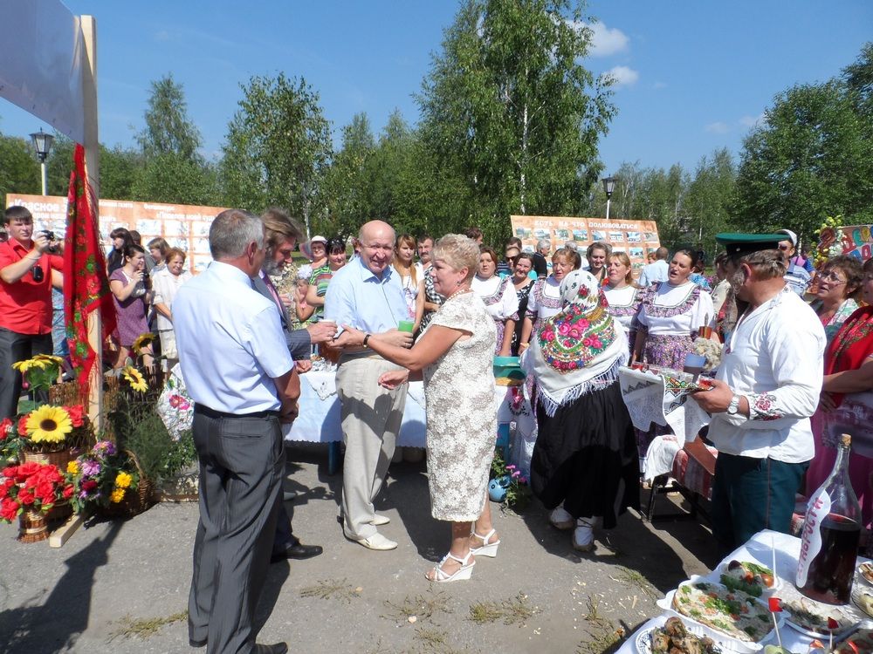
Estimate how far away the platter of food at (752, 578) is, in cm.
166.6
